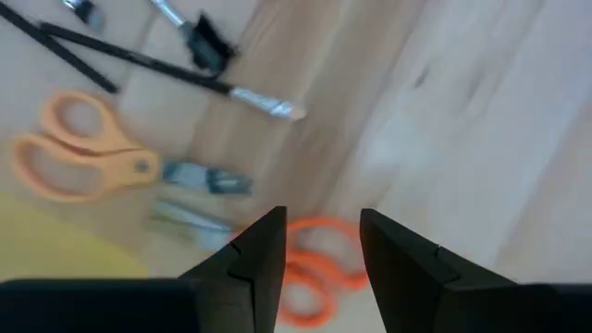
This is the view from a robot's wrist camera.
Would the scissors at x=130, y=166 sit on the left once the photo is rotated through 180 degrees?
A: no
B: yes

A

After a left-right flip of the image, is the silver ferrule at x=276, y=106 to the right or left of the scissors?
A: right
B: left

B

